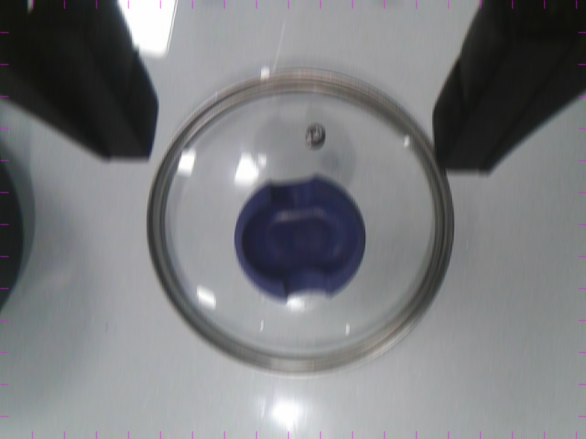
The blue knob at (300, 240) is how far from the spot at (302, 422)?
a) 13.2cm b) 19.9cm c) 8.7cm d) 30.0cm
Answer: a)
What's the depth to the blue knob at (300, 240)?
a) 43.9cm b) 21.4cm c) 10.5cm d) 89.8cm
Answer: b)
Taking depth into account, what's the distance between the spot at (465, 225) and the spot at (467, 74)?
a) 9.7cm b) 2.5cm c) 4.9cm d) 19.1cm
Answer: d)
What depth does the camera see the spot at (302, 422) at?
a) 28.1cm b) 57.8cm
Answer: a)
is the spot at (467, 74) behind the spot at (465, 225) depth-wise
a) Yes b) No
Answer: b)
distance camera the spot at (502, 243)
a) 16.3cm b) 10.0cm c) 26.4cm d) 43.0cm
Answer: c)
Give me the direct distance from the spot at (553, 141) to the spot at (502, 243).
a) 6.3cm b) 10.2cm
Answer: a)
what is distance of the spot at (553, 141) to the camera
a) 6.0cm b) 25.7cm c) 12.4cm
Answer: b)
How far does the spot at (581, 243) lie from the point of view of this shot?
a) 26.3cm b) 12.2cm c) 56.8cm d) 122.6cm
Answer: a)
